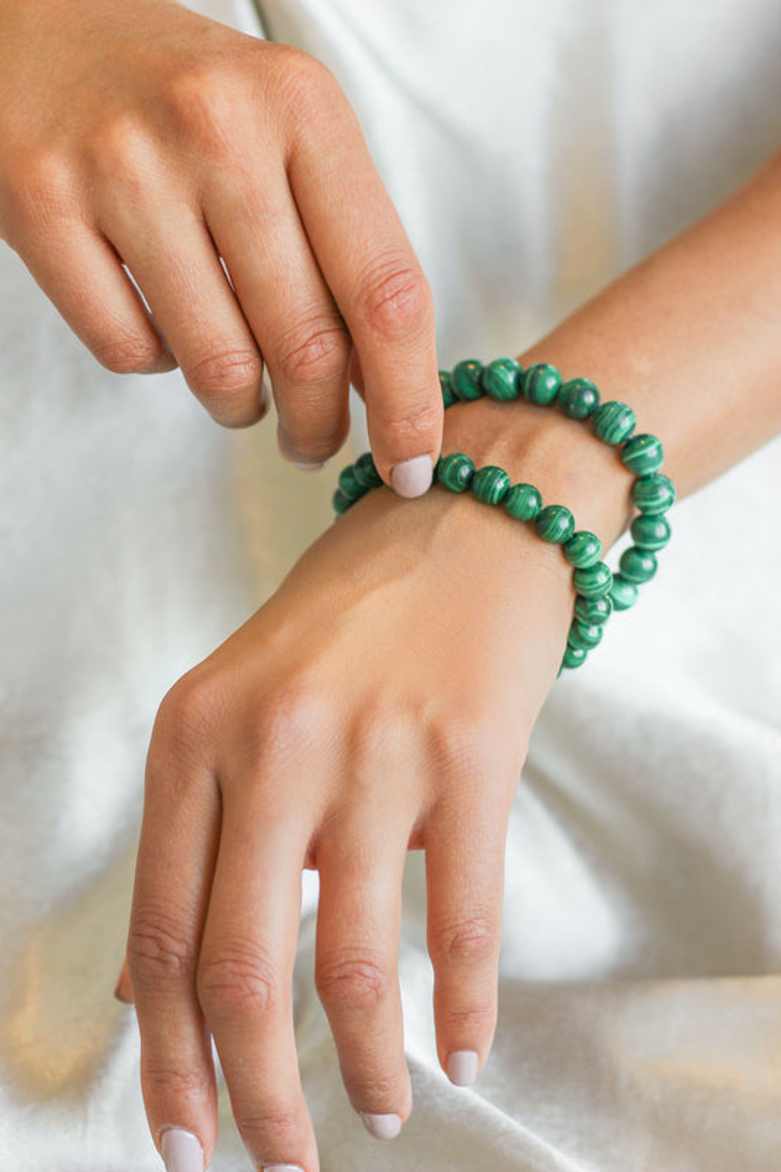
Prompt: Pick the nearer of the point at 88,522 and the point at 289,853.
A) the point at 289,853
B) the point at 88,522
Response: A

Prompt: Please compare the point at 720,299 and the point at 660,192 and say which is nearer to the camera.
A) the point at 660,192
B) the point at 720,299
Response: B

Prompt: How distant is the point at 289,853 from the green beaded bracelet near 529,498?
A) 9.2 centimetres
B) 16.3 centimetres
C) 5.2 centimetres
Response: A

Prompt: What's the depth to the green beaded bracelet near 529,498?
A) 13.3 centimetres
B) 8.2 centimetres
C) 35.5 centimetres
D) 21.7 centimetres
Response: C

